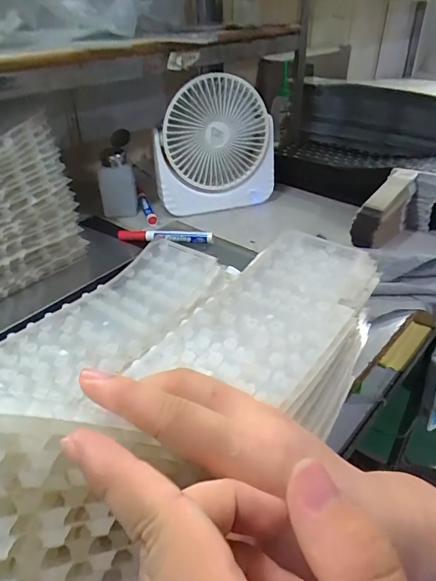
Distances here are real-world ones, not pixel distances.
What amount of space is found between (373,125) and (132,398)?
0.805 m

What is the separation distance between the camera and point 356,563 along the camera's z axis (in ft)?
0.341

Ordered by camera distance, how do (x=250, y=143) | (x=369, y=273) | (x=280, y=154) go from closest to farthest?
(x=369, y=273)
(x=250, y=143)
(x=280, y=154)

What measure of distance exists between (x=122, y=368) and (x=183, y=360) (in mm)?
60

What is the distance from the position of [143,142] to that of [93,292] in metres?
0.555

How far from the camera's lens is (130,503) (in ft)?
0.386

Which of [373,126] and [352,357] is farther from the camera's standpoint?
[373,126]

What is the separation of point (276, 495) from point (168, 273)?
1.011ft

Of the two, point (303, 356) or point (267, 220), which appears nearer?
point (303, 356)

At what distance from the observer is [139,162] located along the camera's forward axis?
0.940 metres

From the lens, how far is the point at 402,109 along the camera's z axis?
76.6 centimetres

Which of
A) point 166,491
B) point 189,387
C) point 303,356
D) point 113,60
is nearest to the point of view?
point 166,491

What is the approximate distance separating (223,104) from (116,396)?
0.575 metres

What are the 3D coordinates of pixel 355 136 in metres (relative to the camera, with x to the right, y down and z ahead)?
(0.277, -0.310, 0.833)

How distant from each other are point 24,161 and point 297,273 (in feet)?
1.110

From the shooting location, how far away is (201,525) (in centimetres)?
11.5

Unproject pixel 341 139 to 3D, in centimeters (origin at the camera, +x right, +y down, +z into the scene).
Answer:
(25.2, -30.9, 84.6)

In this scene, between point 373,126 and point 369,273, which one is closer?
point 369,273

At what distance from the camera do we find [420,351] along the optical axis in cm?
70.6

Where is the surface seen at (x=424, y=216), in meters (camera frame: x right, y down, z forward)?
(0.307, -0.110, 0.617)

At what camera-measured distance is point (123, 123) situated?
0.868m

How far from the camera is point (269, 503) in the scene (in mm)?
149

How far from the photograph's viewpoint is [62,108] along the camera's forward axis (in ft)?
2.518
